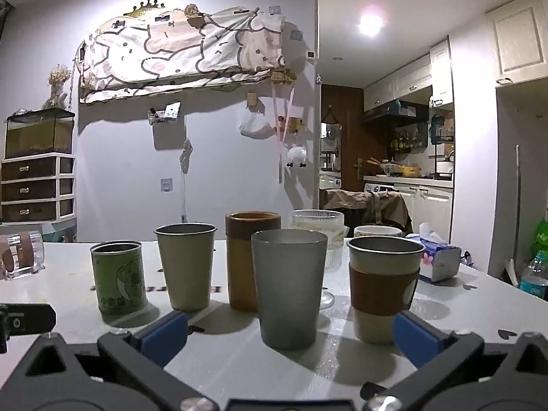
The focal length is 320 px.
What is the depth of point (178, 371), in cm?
26.9
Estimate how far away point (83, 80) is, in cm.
112.9
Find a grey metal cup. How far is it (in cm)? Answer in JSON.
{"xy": [287, 257], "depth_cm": 29.8}
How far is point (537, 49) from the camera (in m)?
1.076
